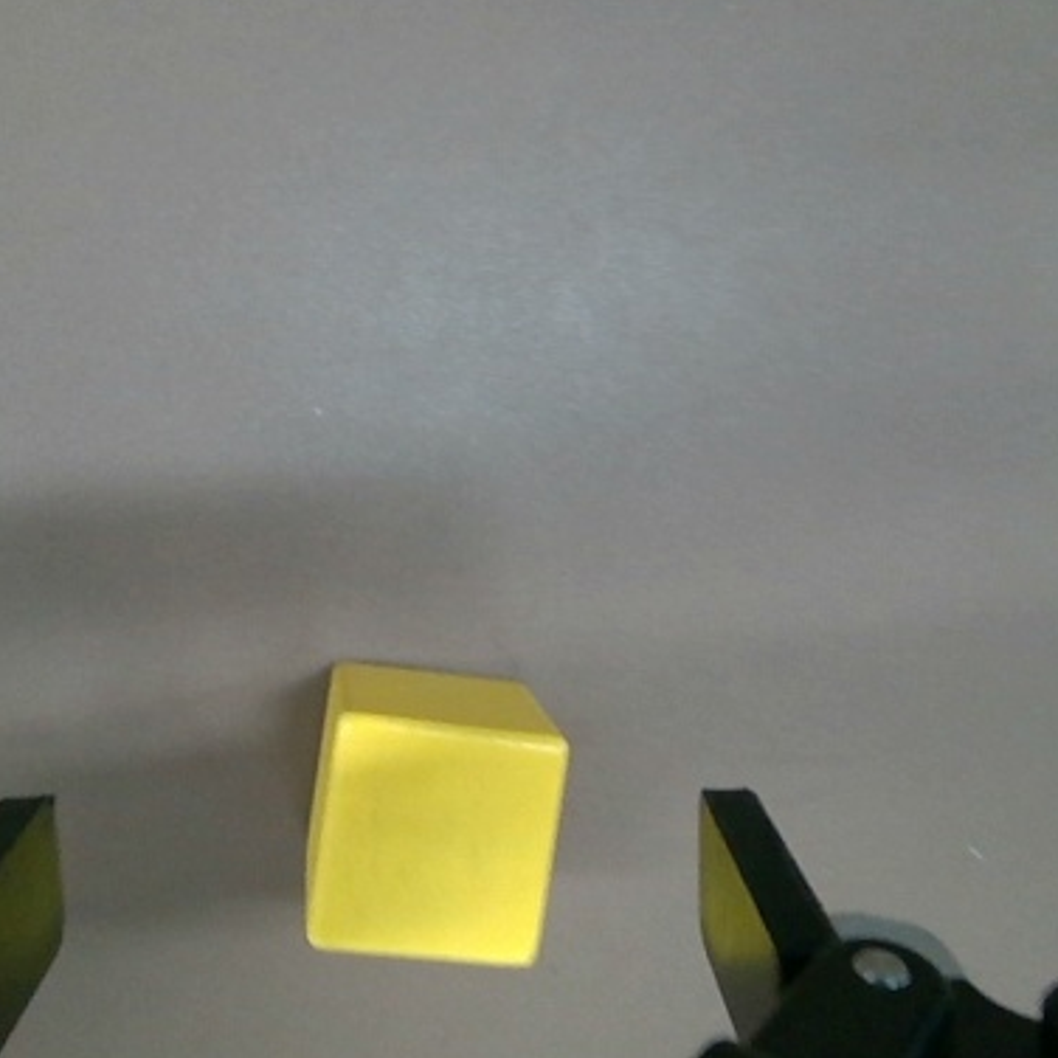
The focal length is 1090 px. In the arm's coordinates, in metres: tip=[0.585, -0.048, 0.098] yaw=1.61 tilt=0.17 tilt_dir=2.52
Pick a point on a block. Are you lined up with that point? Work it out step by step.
Block: pixel (440, 763)
Going straight down, the gripper lands at: (366, 714)
Error right in the image ≈ 0.015 m
Error up in the image ≈ -0.010 m
Image right, in the arm's axes = (cos(yaw), sin(yaw)) = (cos(1.61), sin(1.61)) = (-0.039, 0.999)
Image up, in the arm's axes = (-sin(yaw), cos(yaw)) = (-0.999, -0.039)
Move = error right * image right + error up * image up = 0.015 * (-0.039, 0.999) + (-0.010) * (-0.999, -0.039) = (0.009, 0.015) m
Target = tip + move = (0.585, -0.048) + (0.009, 0.015) = (0.594, -0.033) m
Distance to move = sqrt(0.009^2 + 0.015^2) = 0.017 m
Lined up (within 0.02 m)? 0.017 < 0.02, so yes
